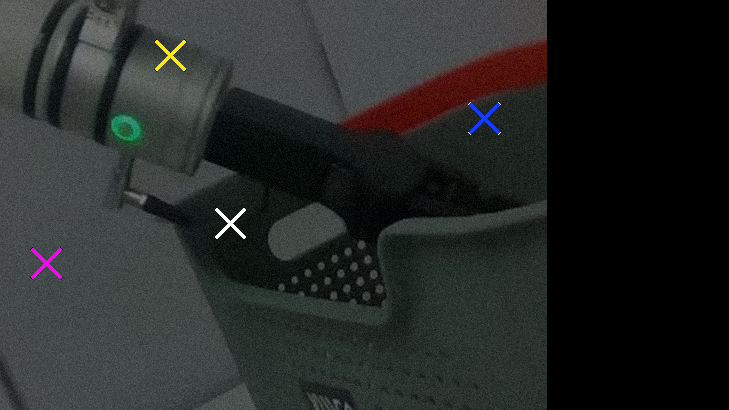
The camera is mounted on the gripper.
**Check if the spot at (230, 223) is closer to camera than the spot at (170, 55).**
No.

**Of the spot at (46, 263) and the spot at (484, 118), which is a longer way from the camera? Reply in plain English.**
Between the spot at (46, 263) and the spot at (484, 118), the object deeper in the scene is the spot at (46, 263).

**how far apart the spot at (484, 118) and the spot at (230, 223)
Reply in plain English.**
A string stretched from the spot at (484, 118) to the spot at (230, 223) would measure 17.8 centimeters.

